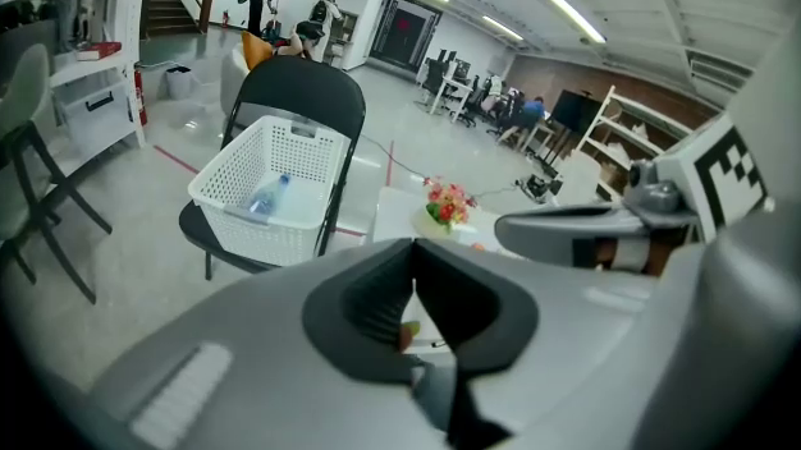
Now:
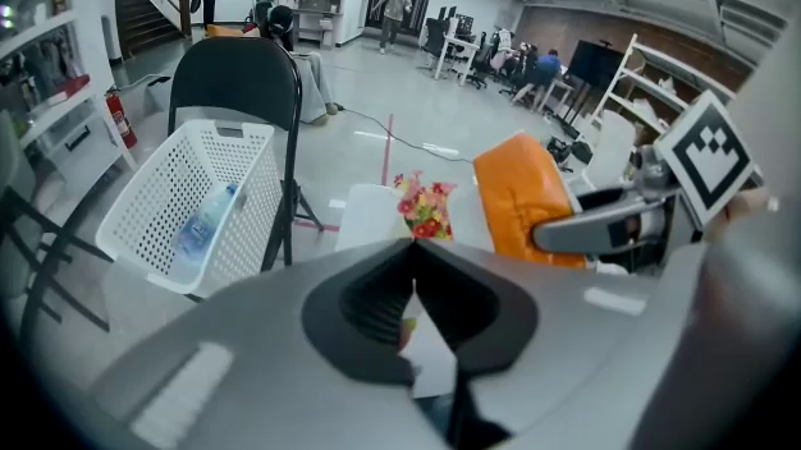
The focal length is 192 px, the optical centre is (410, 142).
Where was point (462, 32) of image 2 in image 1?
[459, 75]
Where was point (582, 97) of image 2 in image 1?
[563, 140]
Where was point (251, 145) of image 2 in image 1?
[318, 145]
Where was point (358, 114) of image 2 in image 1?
[363, 137]
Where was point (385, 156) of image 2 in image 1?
[387, 176]
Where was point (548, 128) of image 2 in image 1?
[529, 167]
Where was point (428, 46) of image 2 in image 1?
[426, 84]
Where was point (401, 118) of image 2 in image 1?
[400, 145]
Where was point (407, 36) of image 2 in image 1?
[406, 71]
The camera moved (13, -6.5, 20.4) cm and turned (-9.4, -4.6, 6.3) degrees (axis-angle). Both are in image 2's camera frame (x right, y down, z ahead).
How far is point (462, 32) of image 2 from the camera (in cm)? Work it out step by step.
Match in image 1: (459, 75)
Lens distortion: too large to triangulate
Estimated depth ~ 282.9 cm
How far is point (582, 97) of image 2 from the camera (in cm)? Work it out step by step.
Match in image 1: (563, 140)
Lens distortion: too large to triangulate
Estimated depth ~ 291.2 cm
